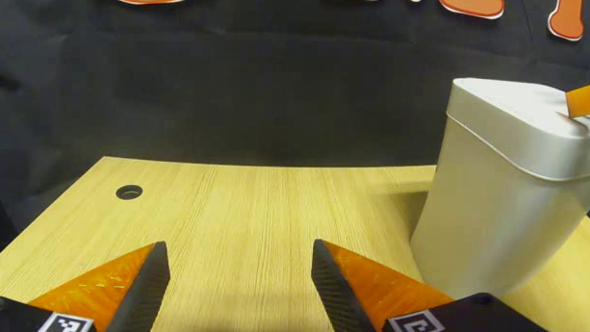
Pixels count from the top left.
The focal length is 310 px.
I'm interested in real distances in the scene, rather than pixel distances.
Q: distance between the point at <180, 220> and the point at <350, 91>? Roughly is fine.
Best guess: 15 inches.
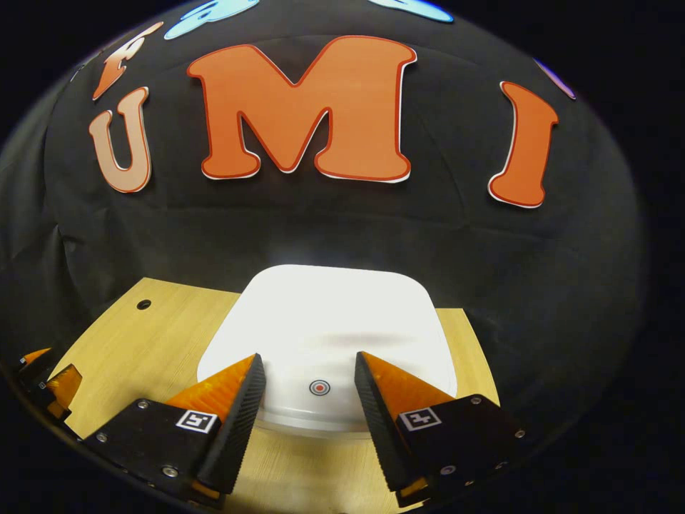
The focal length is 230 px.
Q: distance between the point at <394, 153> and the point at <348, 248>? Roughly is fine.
Best guess: 8 inches.
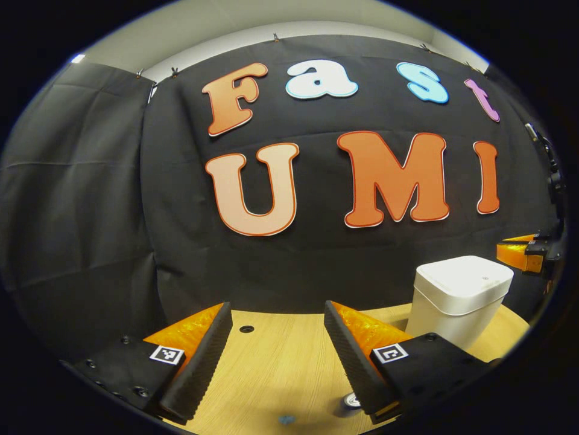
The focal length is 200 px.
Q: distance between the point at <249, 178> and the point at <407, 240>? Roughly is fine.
Best guess: 21 inches.
